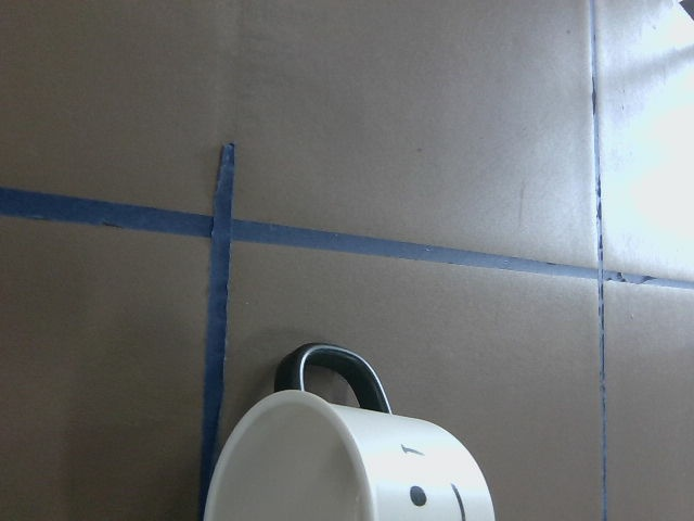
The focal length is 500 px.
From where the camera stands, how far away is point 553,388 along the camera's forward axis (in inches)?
16.33

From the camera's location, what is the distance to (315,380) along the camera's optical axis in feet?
0.839

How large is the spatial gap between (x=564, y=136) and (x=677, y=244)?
307 millimetres

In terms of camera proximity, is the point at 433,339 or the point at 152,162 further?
the point at 433,339

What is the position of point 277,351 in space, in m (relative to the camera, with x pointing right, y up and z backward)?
(-0.034, -0.042, -0.242)

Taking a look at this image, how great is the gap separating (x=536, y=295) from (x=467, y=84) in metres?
0.173

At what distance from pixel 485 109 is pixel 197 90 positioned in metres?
0.228

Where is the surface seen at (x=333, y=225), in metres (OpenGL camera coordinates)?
(-0.008, 0.020, -0.270)

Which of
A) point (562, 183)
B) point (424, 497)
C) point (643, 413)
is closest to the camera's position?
point (424, 497)

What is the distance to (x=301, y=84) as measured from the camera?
0.859 ft

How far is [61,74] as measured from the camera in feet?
0.616

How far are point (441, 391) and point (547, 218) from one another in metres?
0.191

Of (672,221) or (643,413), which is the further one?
(672,221)

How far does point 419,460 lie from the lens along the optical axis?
189 mm

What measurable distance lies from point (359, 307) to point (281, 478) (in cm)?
9.7

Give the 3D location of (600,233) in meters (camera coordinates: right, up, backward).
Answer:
(0.247, 0.029, -0.493)

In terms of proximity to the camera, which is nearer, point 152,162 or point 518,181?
point 152,162

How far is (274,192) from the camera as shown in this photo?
247mm

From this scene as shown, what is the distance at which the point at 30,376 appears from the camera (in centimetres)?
17.5

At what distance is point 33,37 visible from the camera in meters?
0.182

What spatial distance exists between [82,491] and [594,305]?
17.37 inches

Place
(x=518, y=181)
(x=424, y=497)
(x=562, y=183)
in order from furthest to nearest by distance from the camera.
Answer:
(x=562, y=183)
(x=518, y=181)
(x=424, y=497)

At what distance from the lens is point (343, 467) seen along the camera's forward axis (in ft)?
0.742
